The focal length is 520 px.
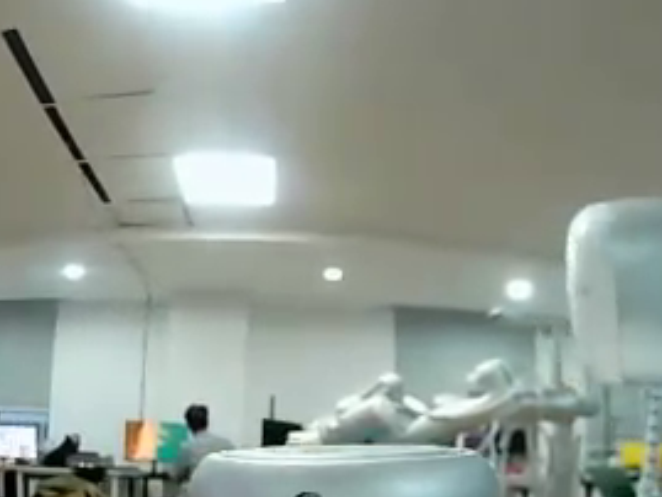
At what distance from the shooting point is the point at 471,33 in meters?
2.020

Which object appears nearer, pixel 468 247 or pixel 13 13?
pixel 13 13

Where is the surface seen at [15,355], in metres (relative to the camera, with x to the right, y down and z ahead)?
(-3.165, 0.856, 4.479)

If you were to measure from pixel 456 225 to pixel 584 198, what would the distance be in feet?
3.255

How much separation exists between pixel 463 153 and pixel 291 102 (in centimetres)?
104.2

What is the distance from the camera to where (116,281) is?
4659 mm

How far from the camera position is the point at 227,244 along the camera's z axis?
404.2cm

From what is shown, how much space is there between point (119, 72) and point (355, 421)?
1885 millimetres

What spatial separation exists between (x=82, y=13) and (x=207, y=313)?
3446 mm

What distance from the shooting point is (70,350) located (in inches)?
180.72

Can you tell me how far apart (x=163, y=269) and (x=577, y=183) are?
334.3 centimetres

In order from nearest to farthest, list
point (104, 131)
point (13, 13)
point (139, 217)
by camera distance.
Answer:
1. point (13, 13)
2. point (104, 131)
3. point (139, 217)

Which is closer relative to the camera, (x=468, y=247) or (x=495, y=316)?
(x=468, y=247)

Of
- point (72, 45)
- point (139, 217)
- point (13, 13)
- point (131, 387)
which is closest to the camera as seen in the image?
point (13, 13)

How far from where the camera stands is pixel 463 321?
4.966 meters

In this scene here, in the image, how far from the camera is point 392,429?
1453mm

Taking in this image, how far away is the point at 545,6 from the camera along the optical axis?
1800 mm

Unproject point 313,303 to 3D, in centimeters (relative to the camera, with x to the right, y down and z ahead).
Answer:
(-16.4, 52.9, 498.0)

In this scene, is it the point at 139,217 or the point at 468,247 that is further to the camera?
the point at 468,247

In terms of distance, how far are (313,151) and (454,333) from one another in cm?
268.6

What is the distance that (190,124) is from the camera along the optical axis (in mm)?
2687

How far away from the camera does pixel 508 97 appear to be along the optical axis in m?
2.399

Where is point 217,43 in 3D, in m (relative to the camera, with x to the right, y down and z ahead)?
(-0.481, -0.917, 2.114)
